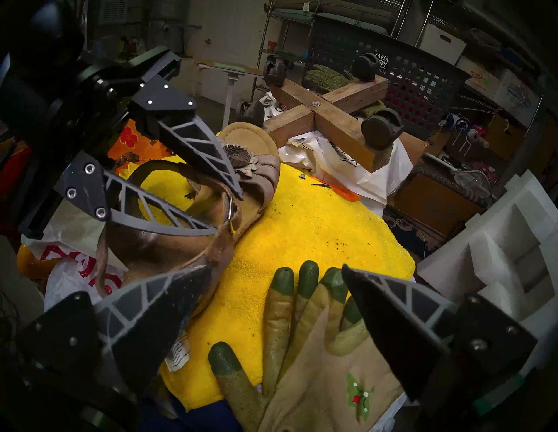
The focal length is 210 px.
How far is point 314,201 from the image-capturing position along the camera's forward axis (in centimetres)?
30.3

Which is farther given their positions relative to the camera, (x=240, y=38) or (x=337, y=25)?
(x=240, y=38)

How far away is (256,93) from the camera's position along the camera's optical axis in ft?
8.40

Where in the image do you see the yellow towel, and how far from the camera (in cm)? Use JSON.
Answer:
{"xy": [316, 235], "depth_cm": 24.9}

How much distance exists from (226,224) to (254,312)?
0.10 metres

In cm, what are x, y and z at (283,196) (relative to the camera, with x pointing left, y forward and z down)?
(-1.1, 29.1, -2.0)

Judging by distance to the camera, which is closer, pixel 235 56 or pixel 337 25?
pixel 337 25

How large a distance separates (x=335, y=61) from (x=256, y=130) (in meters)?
0.56

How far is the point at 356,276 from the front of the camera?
0.327 ft

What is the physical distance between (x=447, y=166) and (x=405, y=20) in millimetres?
1464

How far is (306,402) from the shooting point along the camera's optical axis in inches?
5.27

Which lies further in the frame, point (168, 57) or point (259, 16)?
point (259, 16)

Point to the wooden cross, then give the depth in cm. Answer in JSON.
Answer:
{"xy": [329, 111], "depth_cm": 35.4}

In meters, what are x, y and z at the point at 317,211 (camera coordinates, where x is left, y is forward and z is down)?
(-0.057, 0.288, 0.001)

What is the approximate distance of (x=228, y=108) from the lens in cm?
205.8

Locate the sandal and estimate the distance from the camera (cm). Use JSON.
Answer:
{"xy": [180, 247], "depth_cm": 14.8}

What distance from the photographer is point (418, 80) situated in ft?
1.72

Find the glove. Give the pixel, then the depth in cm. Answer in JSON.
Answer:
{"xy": [316, 392], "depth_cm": 14.0}

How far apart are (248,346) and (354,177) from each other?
34.0 cm

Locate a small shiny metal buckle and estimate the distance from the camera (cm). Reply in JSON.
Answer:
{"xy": [230, 208], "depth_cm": 14.0}

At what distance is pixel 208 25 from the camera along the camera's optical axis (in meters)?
2.60

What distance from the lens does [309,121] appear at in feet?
1.23
